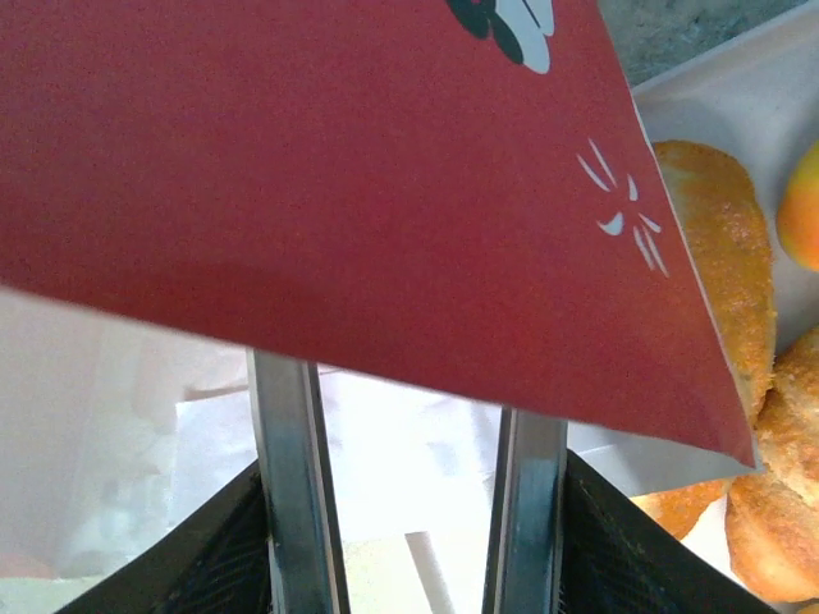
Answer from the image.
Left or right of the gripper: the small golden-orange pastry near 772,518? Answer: Right
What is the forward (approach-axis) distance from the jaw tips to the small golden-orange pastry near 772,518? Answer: 36 mm
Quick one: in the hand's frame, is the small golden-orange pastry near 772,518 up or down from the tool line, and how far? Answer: 56 mm down
